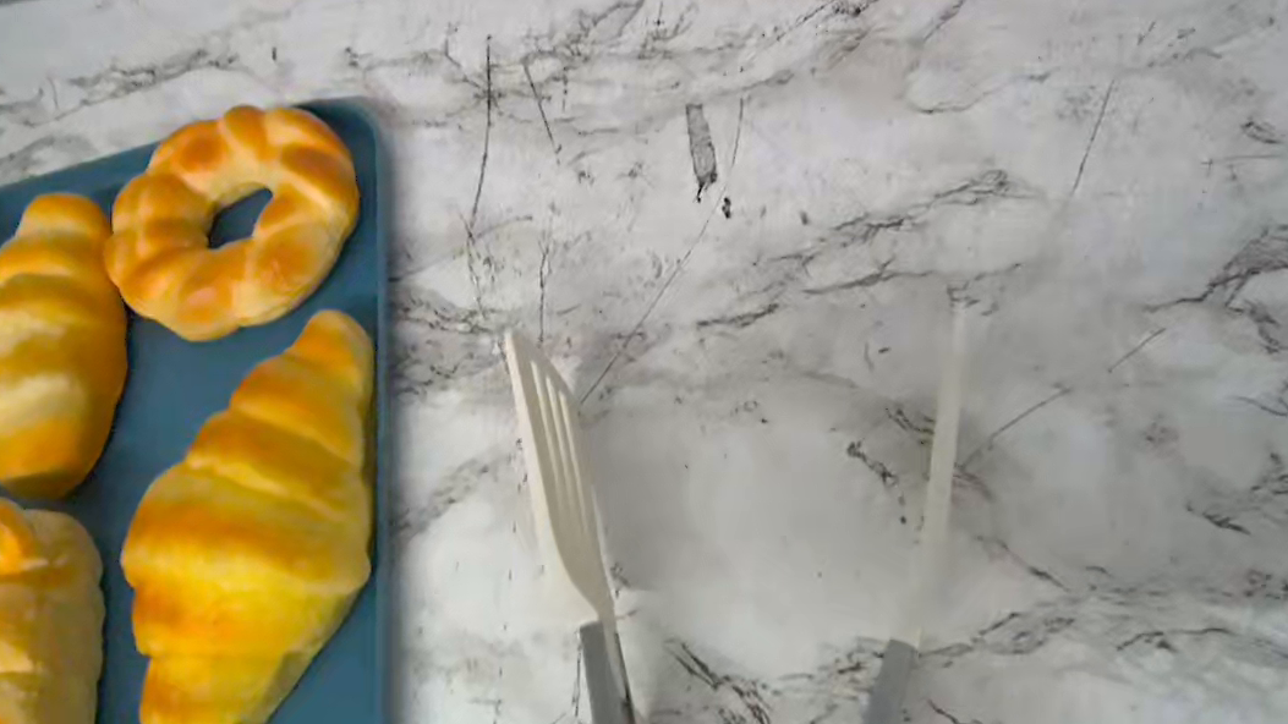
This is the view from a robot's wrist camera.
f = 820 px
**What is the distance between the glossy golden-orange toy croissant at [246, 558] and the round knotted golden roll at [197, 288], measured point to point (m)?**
0.121m.

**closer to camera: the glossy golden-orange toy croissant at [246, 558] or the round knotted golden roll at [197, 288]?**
The glossy golden-orange toy croissant.

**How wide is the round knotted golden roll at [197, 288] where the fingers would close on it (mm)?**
99mm.

